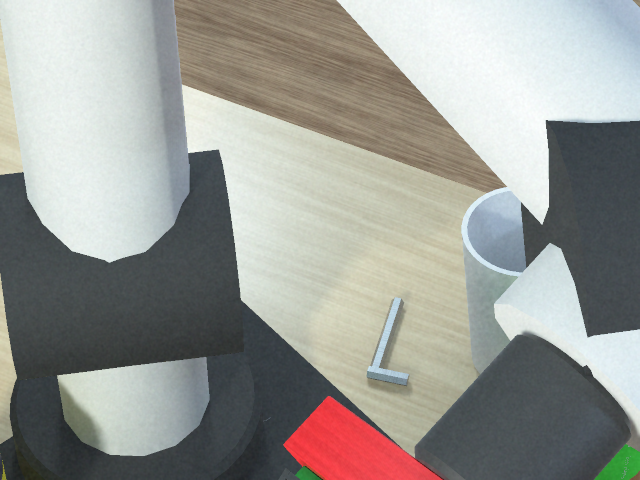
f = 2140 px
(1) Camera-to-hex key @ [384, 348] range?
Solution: 121.6 centimetres
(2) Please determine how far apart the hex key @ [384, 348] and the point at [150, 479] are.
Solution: 16.9 centimetres
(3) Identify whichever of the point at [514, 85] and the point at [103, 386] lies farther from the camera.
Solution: The point at [103, 386]
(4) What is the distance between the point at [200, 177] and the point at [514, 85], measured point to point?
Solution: 32.4 centimetres
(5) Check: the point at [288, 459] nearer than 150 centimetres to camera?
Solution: Yes
